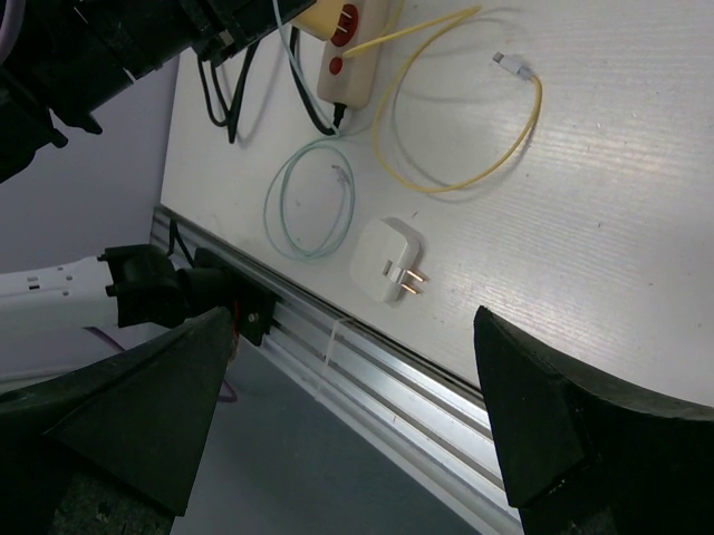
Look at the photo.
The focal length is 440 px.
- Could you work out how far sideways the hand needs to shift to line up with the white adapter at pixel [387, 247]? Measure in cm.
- 2.2 cm to the right
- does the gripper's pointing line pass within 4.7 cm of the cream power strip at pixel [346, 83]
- no
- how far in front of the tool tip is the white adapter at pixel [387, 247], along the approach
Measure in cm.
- roughly 16.9 cm
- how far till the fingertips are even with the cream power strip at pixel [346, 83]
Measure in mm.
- roughly 295 mm
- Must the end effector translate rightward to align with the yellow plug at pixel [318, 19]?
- no
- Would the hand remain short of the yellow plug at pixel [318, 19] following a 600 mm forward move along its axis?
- no
